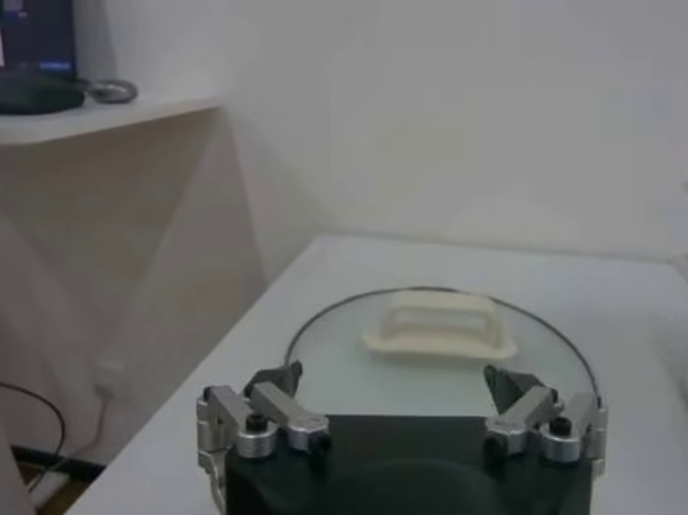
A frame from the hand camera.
Pixel (678, 343) lies at roughly 17.4 inches from the camera.
distance from pixel (233, 48) to pixel (414, 437) is roughly 26.5 inches
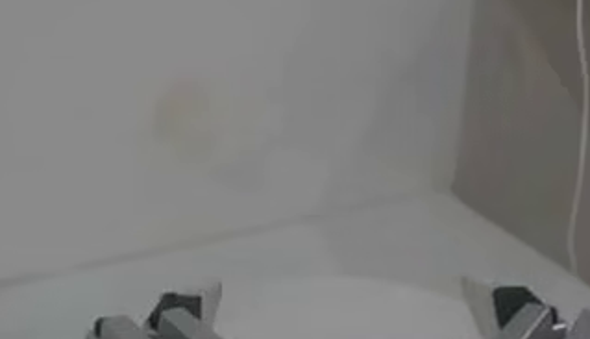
Pixel (61, 34) lies at roughly 23.2 inches from the camera.
distance from pixel (61, 34) to pixel (278, 167) is roughly 10.0 inches
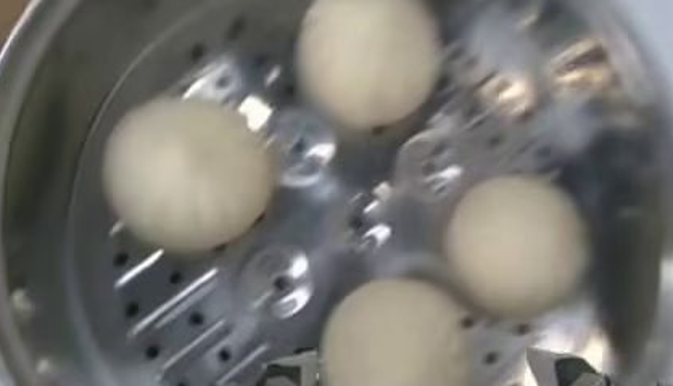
Pixel (504, 118) lies at roughly 11.6 inches from the camera.
distance from pixel (250, 119) to pixel (42, 301) is roughly 5.1 inches
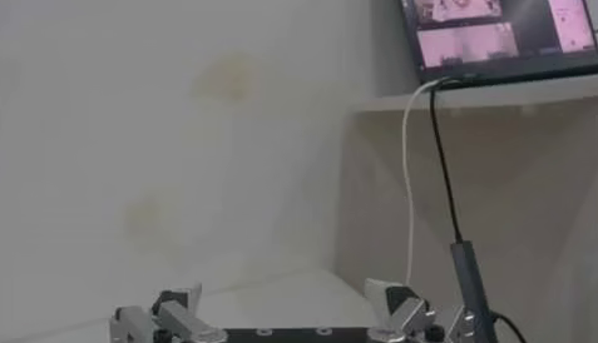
Pixel (169, 217) lies at roughly 24.5 inches from the camera.
distance from pixel (420, 58) to pixel (530, 76) is roughly 9.1 inches
